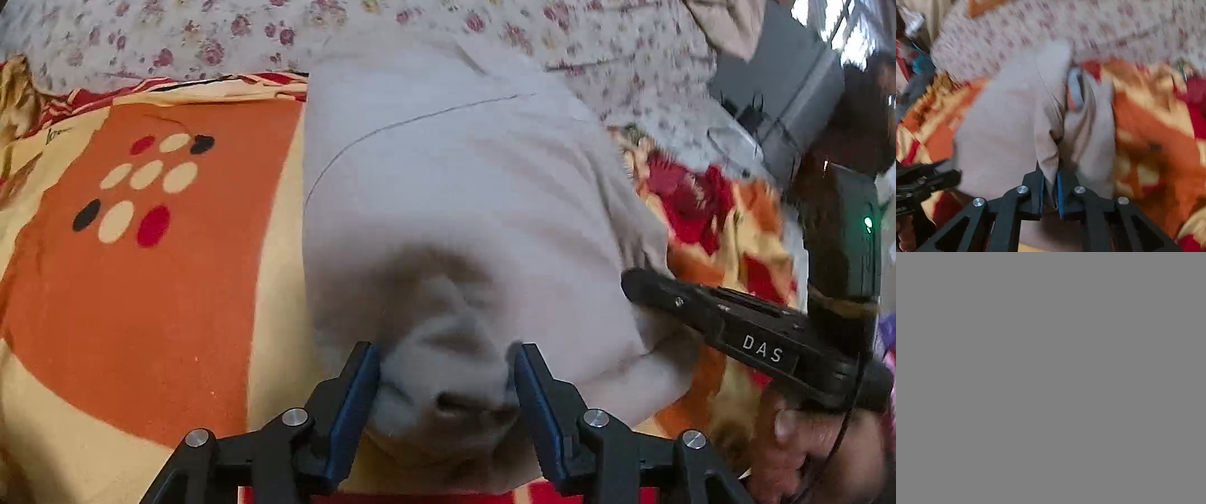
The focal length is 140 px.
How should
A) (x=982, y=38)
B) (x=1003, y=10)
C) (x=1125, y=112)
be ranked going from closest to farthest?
(x=1125, y=112), (x=1003, y=10), (x=982, y=38)

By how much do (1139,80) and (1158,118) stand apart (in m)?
0.10

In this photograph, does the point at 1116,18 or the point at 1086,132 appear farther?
the point at 1116,18

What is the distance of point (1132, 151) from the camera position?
0.467 ft

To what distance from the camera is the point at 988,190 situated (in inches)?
4.66

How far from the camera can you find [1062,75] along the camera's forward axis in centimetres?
14.1

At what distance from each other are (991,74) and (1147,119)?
0.54 metres

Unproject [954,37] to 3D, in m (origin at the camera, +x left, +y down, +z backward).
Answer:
(0.526, -0.488, -0.522)

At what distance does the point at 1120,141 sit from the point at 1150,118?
0.227 feet

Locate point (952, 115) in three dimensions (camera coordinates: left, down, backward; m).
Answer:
(0.310, -0.034, -0.368)

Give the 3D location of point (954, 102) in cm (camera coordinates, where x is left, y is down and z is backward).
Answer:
(36.6, -9.0, -44.1)

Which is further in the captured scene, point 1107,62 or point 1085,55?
point 1085,55

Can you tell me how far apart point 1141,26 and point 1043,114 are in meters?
0.39

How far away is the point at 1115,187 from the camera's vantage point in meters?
0.12

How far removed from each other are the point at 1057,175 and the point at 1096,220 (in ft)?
0.16

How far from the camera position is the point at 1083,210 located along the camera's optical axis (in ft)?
0.22

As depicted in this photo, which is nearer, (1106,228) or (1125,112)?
(1106,228)

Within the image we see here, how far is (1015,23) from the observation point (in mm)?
399

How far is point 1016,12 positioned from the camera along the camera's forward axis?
38.0cm

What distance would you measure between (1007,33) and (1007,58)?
99 millimetres

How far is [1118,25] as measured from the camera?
0.28 metres

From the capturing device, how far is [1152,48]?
270mm

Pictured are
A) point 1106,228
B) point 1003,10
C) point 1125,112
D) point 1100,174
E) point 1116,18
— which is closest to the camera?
point 1106,228
